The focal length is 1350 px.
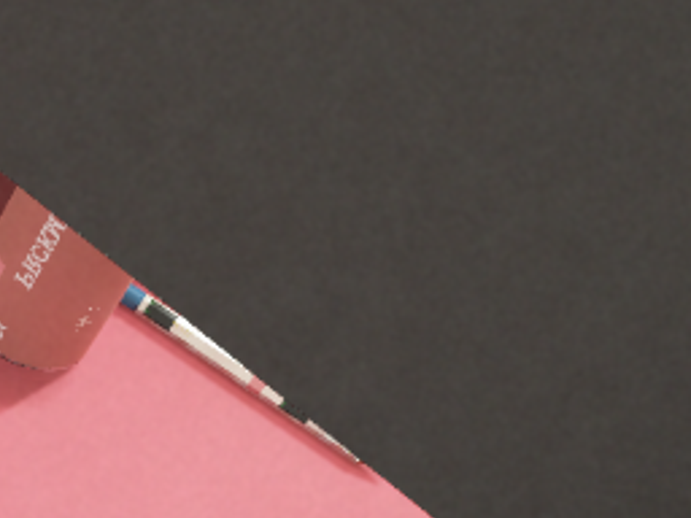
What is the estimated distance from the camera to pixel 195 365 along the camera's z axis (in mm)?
543

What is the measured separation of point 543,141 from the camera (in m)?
0.330

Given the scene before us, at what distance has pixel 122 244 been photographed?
14.95 inches

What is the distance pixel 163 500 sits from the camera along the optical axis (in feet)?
1.558

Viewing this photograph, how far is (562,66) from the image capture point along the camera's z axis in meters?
0.322
